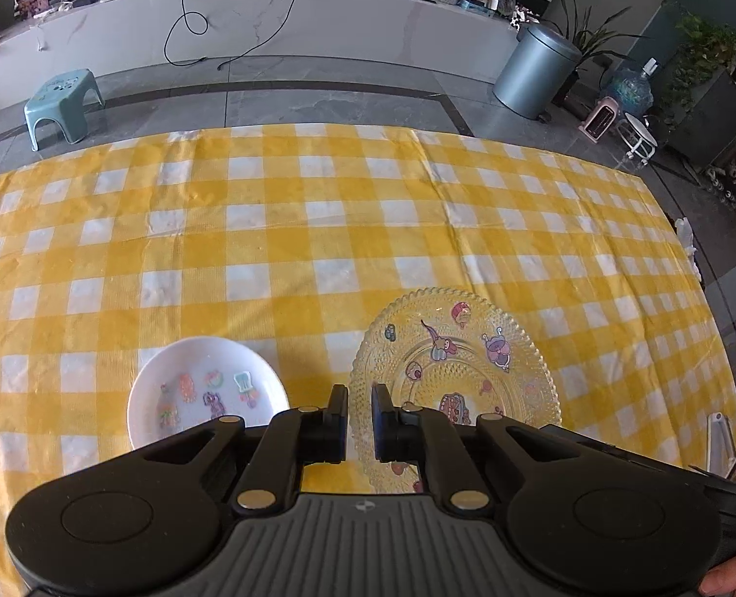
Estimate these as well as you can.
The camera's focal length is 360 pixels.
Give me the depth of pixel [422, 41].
Roughly 1.141 m
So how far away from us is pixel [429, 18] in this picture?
Roughly 1.047 m
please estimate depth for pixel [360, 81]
Roughly 1.102 m
